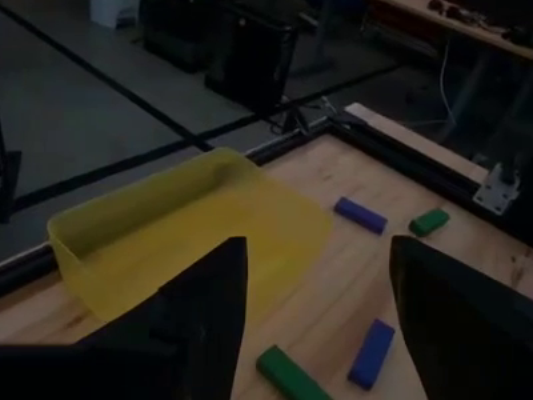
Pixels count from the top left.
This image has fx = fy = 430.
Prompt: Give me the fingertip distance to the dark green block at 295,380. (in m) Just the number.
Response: 0.327

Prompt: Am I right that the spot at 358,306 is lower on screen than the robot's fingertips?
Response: yes

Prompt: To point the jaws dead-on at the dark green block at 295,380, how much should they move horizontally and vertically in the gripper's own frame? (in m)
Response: right 0.003 and down 0.249

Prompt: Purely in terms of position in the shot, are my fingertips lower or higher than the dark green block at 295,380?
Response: higher

